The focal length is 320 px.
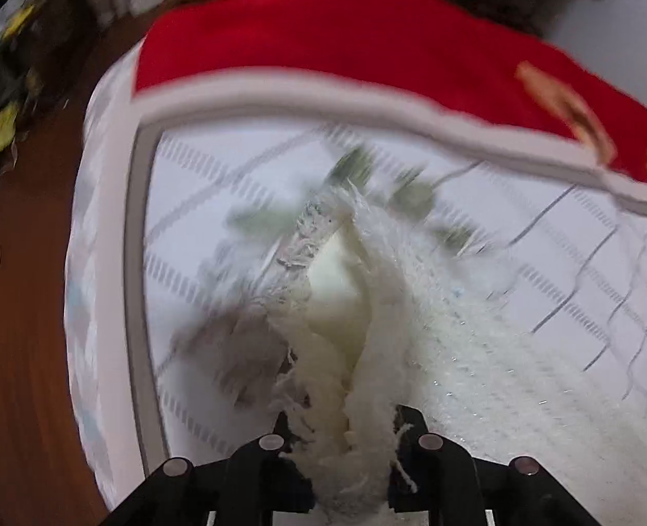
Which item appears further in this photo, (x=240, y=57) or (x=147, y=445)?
(x=240, y=57)

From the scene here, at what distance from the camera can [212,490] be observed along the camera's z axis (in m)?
0.06

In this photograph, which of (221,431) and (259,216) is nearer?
(221,431)

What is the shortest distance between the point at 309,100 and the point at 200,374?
13.2 cm

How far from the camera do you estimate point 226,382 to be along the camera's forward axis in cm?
10.3

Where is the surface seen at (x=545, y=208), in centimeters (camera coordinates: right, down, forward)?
(12.5, -3.5, 14.3)

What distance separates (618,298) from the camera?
13.9cm

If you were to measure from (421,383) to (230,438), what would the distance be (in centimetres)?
7.5

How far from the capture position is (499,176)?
141mm

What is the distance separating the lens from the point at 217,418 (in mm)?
99

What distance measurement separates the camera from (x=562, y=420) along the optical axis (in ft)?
0.36

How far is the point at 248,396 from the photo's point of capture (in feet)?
0.34

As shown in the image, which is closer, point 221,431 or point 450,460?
point 450,460

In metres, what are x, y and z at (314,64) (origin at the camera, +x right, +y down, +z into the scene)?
(-0.008, -0.112, 0.149)

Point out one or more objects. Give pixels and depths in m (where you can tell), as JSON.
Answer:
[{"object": "fluffy cream knit sweater", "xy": [427, 351], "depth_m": 0.110}, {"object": "quilted bed cover", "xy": [577, 257], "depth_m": 0.139}, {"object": "smooth quilted white bedspread", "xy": [190, 217]}, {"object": "fluffy white sweater", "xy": [371, 403]}]

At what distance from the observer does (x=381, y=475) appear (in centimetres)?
6.9

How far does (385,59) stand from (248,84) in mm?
80

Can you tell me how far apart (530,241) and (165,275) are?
0.17 m
